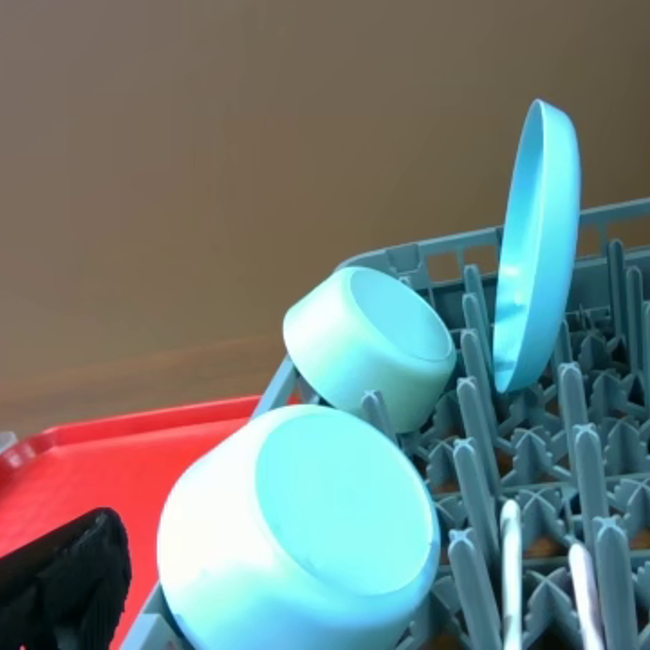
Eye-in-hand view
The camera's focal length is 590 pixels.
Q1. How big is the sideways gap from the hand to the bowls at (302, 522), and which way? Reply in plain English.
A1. The left/right displacement of the bowls relative to the tool tip is 3.8 cm to the left.

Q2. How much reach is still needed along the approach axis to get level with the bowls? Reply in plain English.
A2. Counting only the direction the gripper points, the bowls are ahead of the jaw tips by 8.9 cm.

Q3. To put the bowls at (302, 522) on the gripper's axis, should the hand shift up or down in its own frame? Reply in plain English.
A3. For pointing at the bowls at (302, 522), the required vertical shift in the gripper frame is down.

